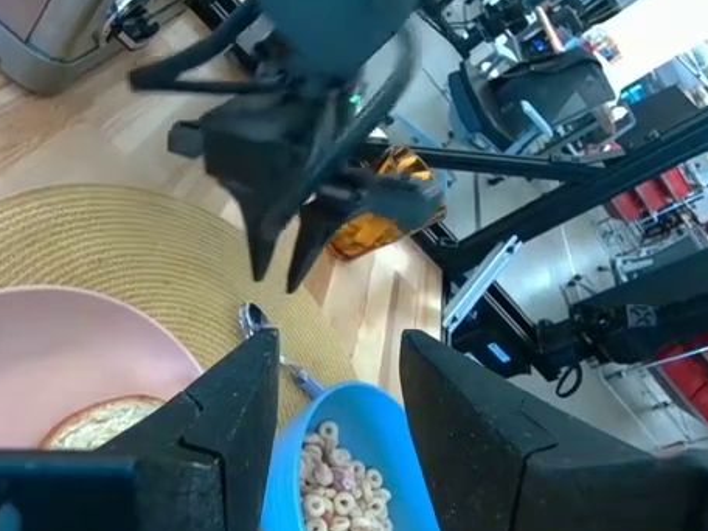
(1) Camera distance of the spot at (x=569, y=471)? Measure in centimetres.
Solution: The depth is 5 centimetres.
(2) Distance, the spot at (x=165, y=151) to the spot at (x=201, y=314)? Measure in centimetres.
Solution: 15 centimetres or so.
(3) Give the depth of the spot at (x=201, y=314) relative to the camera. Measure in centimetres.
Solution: 37 centimetres or so.
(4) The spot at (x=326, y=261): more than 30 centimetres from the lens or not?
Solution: yep
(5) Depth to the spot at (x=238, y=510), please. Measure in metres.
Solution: The camera is 0.07 metres from the spot at (x=238, y=510).
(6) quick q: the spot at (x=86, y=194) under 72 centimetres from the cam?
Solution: yep
